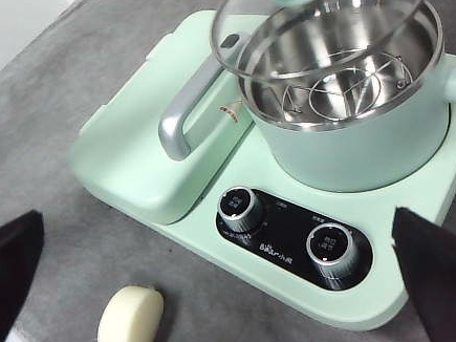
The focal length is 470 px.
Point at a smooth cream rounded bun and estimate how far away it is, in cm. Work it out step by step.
Pixel: (132, 314)
Opposite edges: (102, 315), (155, 333)
Size in pixels = sqrt((155 - 102)^2 + (333 - 315)^2) = 56 px
True size ≈ 4.8 cm
Depth = focal length * true size / size in pixels = 470 * 4.8 / 56 = 40.3 cm
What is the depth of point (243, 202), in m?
0.383
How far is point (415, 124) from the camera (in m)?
0.329
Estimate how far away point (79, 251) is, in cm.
52.1
